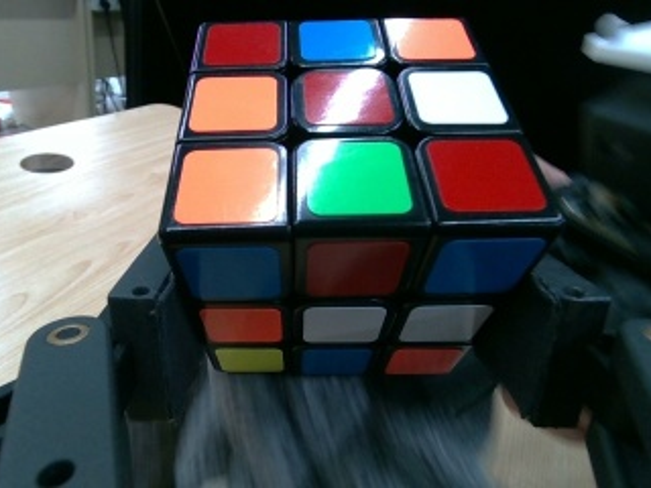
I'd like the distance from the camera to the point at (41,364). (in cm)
About 6.1 centimetres
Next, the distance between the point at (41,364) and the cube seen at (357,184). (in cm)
About 5.5 centimetres
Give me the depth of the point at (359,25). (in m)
About 0.095 metres
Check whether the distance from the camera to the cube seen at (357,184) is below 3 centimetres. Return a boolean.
False
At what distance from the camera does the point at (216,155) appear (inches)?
About 2.9 inches
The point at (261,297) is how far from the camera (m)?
About 0.082 metres
